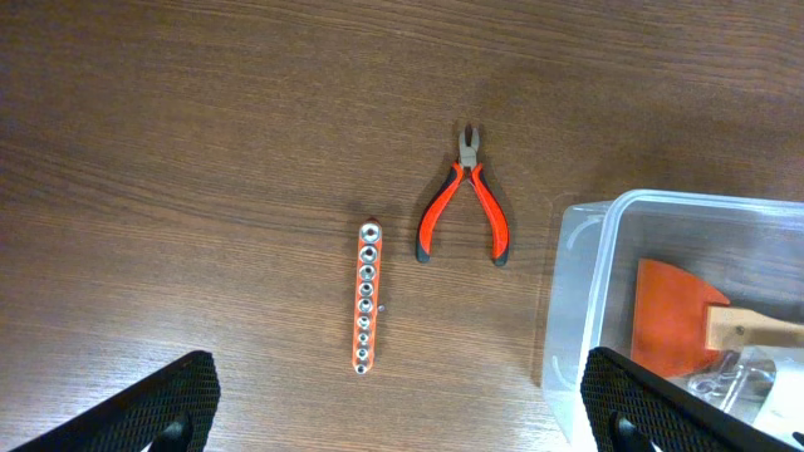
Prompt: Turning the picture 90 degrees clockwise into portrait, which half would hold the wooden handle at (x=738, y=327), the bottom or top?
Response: bottom

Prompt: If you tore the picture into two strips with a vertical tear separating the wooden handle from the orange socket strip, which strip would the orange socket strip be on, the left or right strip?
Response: left

